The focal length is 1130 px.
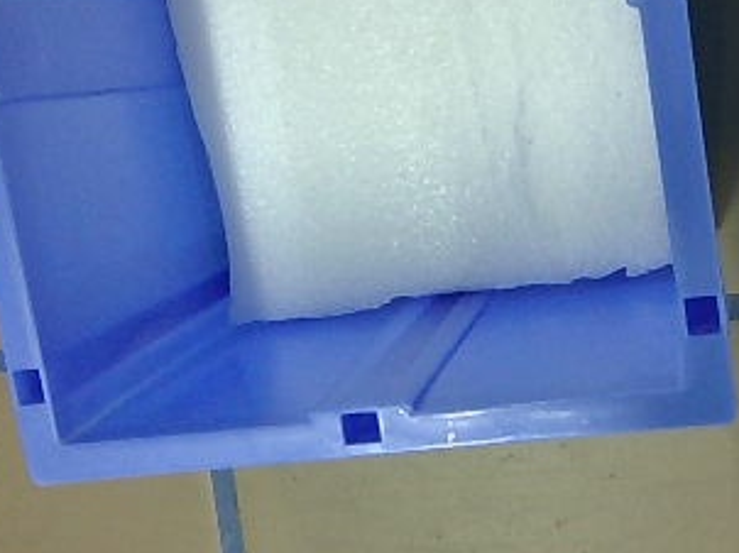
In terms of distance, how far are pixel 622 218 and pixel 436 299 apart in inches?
2.96

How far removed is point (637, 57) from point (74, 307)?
19.8 cm

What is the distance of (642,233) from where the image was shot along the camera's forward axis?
38.8cm

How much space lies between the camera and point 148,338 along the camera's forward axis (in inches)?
15.35

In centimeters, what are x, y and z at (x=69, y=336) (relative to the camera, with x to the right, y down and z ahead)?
(-8.7, 1.7, 35.1)

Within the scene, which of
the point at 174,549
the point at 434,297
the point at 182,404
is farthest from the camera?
the point at 174,549

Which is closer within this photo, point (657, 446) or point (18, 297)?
point (18, 297)

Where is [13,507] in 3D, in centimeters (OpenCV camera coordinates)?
(-15.2, 9.9, 52.0)

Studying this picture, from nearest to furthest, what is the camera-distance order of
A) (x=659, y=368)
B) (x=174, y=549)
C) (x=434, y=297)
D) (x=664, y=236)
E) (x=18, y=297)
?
1. (x=659, y=368)
2. (x=18, y=297)
3. (x=664, y=236)
4. (x=434, y=297)
5. (x=174, y=549)

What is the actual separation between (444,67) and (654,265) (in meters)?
0.102

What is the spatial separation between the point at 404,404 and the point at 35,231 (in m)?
0.119

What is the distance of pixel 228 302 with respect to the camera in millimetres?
441

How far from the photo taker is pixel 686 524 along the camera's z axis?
1.440ft

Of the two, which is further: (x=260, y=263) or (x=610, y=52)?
(x=260, y=263)

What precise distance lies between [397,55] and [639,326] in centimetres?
13.0

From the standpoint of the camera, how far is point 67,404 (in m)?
0.346

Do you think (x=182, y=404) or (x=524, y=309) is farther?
(x=524, y=309)

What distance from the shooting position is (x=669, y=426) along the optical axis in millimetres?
291

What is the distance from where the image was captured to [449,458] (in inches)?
18.11

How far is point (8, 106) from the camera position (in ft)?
1.093

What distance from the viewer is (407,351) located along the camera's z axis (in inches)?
14.29

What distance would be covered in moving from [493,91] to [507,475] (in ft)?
0.518

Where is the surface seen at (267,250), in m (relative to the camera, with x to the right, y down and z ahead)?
(-0.037, -0.010, 0.425)
